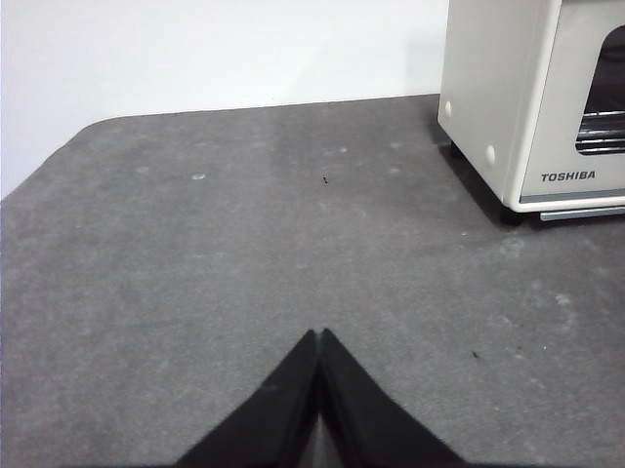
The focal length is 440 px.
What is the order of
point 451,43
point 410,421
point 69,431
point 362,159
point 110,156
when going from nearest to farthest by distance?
point 410,421
point 69,431
point 451,43
point 362,159
point 110,156

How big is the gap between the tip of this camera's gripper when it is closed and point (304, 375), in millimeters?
29

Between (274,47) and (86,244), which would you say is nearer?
(86,244)

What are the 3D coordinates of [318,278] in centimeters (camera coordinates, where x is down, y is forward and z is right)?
(3.3, 33.5, -0.1)

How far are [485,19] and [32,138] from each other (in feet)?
2.211

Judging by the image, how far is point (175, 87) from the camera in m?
0.675

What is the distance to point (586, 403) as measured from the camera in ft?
0.774

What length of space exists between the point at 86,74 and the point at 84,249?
0.392 meters

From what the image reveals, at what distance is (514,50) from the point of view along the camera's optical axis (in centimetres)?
31.7

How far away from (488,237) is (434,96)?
15.82 inches

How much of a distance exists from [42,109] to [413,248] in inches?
24.46

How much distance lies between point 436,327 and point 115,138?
516 millimetres

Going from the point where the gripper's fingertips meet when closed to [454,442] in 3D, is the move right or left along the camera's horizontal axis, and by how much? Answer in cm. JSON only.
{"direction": "right", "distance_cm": 6.6}

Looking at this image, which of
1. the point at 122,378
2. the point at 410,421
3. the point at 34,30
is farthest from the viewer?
the point at 34,30

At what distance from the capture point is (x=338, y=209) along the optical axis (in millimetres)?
421

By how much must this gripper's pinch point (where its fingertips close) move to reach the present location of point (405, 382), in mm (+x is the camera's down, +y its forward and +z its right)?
(55, 129, 48)

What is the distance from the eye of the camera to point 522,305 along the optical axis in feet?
0.982

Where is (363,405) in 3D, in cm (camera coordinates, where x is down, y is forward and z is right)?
(3.1, 8.0, 0.8)

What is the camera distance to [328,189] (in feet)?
1.494

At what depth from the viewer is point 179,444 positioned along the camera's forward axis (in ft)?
0.749

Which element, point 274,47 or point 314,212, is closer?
point 314,212

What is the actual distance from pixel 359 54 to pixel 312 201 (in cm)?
34.1

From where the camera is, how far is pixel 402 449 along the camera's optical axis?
0.067 metres

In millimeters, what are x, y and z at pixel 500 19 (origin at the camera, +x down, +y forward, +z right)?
(-163, 335, 136)

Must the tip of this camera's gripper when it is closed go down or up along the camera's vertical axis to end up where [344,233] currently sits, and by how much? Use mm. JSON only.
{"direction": "up", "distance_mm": 31}

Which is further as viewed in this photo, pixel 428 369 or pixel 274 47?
pixel 274 47

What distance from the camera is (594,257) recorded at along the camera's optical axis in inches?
13.30
